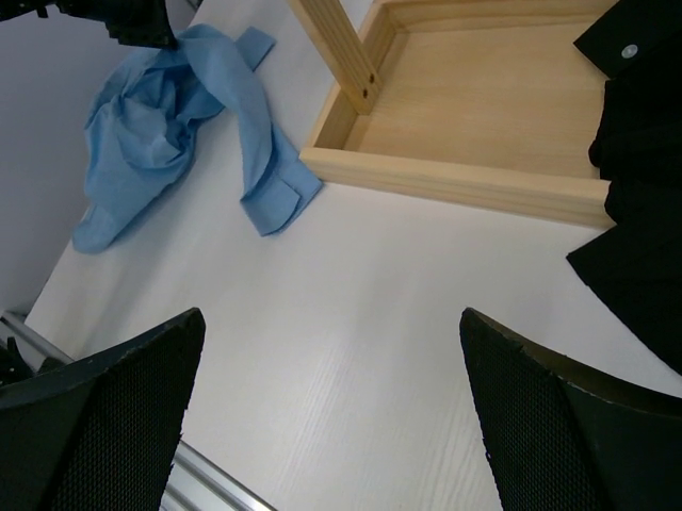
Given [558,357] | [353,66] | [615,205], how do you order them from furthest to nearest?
[353,66], [615,205], [558,357]

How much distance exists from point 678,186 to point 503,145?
0.503 ft

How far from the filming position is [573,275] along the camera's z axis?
342 mm

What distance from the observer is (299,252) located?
48.2 cm

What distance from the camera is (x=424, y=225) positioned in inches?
16.61

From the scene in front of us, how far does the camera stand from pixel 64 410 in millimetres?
74

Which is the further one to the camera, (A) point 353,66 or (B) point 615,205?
(A) point 353,66

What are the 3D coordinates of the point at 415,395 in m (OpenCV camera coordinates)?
(0.065, 0.119, 0.363)

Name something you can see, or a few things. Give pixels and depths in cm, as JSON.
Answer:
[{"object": "shirt", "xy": [161, 118], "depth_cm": 59.3}]

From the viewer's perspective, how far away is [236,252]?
529mm

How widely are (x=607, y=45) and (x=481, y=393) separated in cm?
39.5

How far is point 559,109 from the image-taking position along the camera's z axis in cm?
39.7

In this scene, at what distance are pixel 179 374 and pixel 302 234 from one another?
14.55 inches

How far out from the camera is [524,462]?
0.327 ft

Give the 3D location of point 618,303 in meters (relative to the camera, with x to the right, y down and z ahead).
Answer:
(0.212, 0.034, 0.315)

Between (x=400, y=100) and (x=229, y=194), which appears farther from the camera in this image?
(x=229, y=194)

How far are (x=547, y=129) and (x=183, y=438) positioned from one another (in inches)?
19.52

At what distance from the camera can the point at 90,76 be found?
76.0 centimetres
